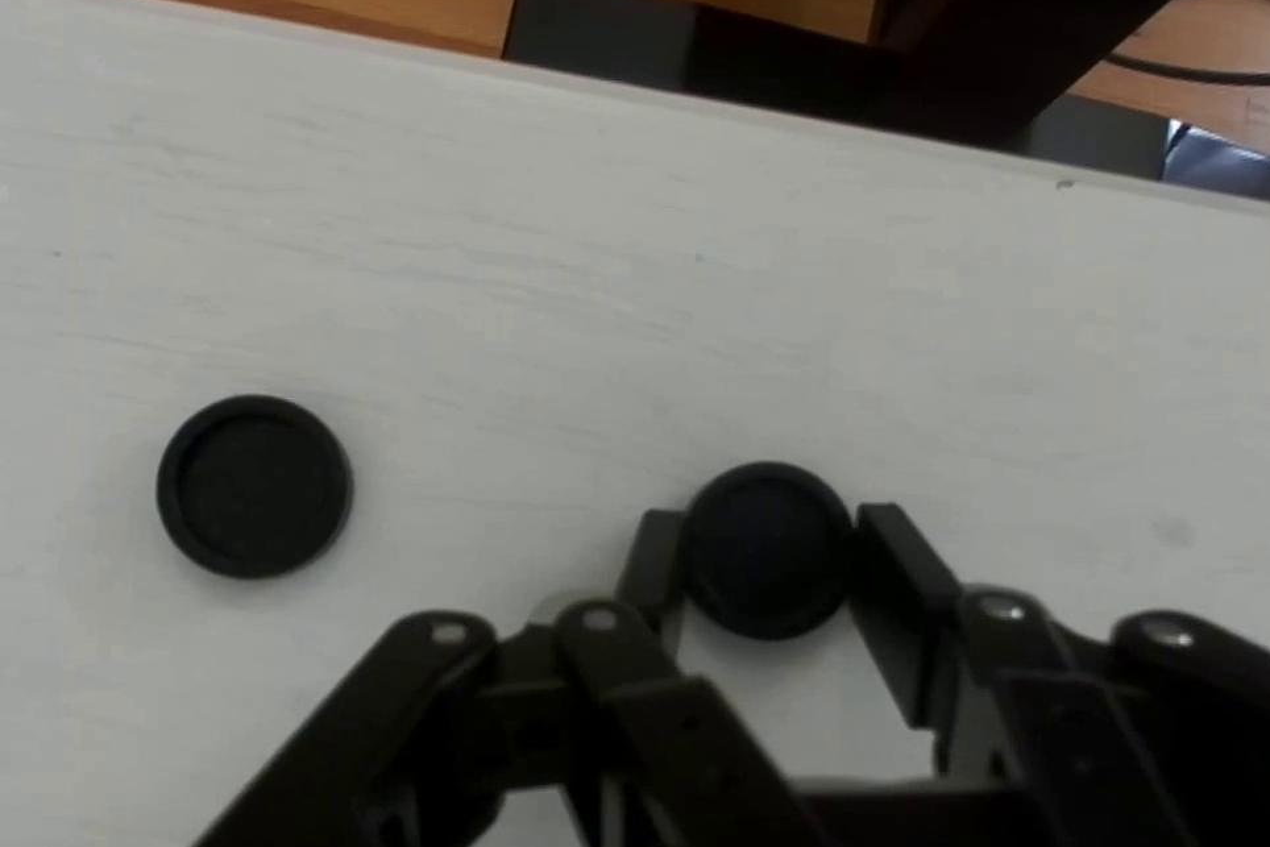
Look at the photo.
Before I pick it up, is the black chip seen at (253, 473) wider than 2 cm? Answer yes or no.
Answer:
yes
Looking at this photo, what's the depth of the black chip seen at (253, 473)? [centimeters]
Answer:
~16.2 cm
